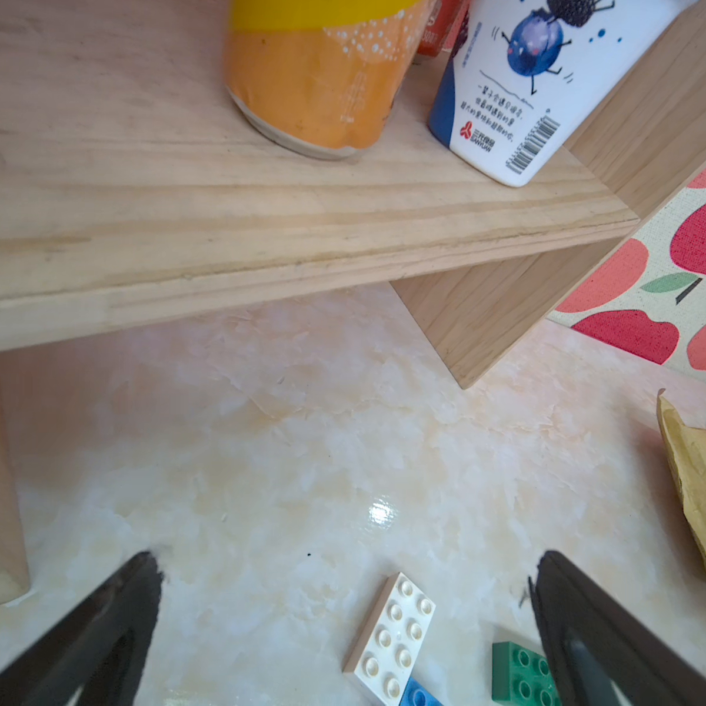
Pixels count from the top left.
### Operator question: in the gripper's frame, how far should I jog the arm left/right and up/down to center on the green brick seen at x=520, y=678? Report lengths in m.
right: 0.113 meters; down: 0.216 meters

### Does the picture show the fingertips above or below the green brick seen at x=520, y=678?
above

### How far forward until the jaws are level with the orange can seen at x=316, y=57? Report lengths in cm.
~8.2 centimeters

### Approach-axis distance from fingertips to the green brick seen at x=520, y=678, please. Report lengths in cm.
~7.9 centimeters

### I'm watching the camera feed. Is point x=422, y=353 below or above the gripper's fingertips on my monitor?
above

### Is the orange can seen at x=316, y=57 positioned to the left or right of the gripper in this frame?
left

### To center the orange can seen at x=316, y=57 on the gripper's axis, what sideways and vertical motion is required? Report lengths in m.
left: 0.010 meters; up: 0.107 meters

